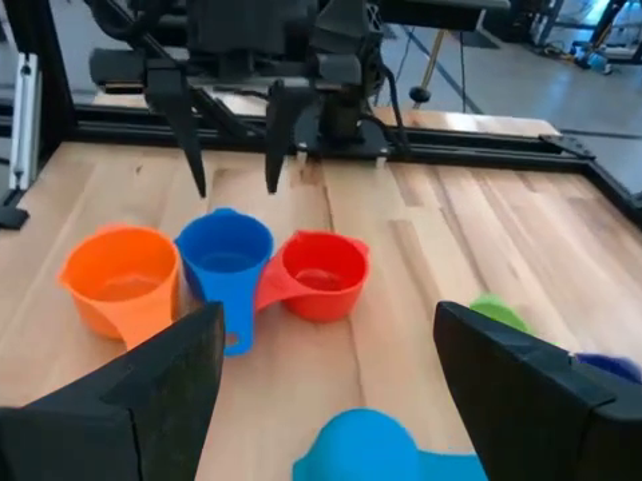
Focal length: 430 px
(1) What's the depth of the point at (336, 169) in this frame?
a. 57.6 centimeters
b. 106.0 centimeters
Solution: a.
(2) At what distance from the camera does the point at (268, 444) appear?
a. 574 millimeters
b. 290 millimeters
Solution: b.
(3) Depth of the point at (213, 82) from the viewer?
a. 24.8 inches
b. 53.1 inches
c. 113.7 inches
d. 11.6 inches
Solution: d.
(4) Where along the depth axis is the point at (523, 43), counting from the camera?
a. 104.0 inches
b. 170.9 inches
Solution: b.
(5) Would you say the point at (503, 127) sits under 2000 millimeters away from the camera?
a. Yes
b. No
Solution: a.
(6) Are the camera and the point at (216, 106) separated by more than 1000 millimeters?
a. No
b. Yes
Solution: a.
